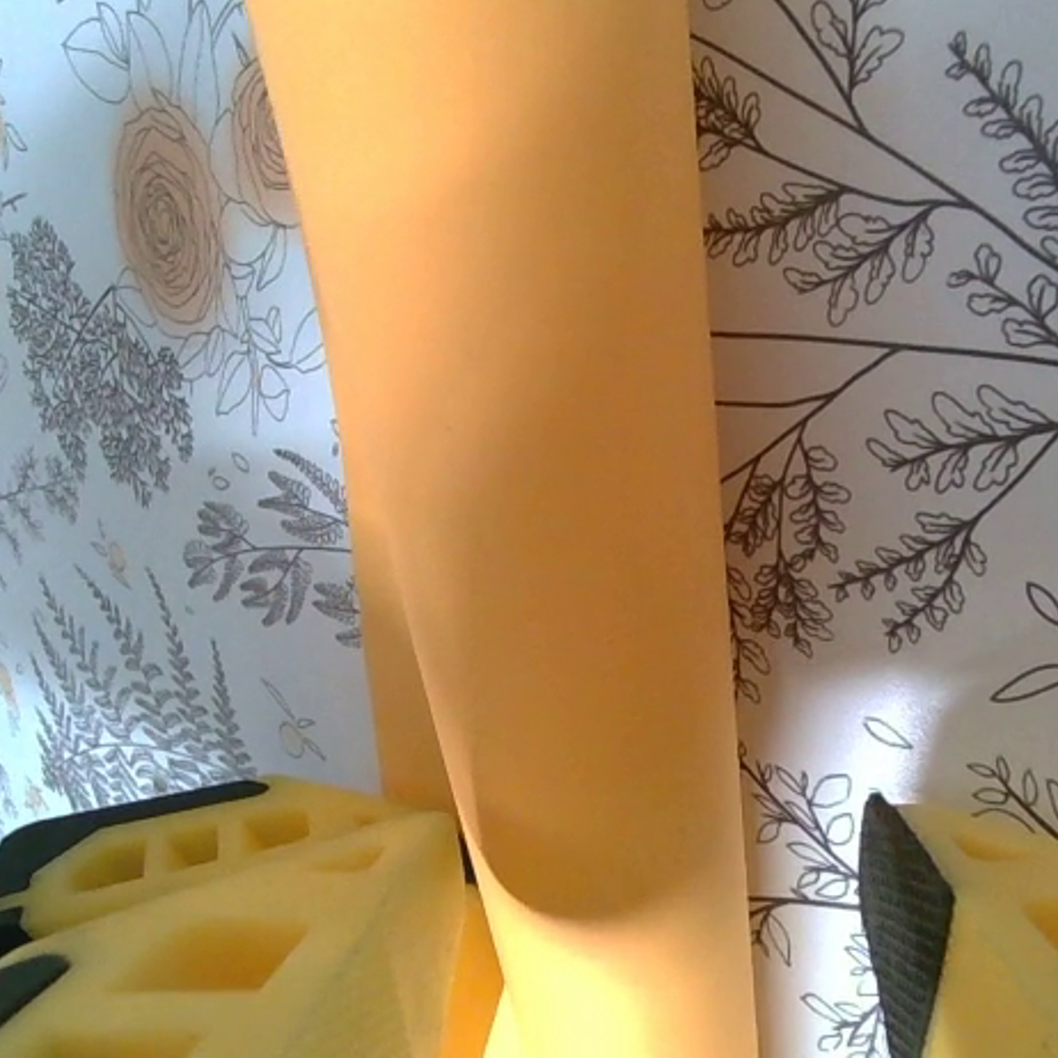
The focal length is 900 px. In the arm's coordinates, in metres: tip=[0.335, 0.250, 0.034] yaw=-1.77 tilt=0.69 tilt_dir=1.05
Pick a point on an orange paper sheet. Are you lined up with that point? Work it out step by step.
Orange paper sheet: at (484, 113)
Where the gripper would land if lowered vertically: (705, 818)
Error right in the image ≈ -0.011 m
Error up in the image ≈ 0.071 m
Image right, in the arm's axes = (cos(yaw), sin(yaw)) = (cos(-1.77), sin(-1.77)) = (-0.198, -0.980)
Image up, in the arm's axes = (-sin(yaw), cos(yaw)) = (0.980, -0.198)
Move = error right × image right + error up × image up = -0.011 × (-0.198, -0.980) + 0.071 × (0.980, -0.198) = (0.072, -0.003) m
Target = tip + move = (0.335, 0.250) + (0.072, -0.003) = (0.407, 0.247) m
Length of the move = √(0.072² + (-0.003)²) = 0.072 m
Lined up (within 0.02 m)? 0.072 ≥ 0.02, so no
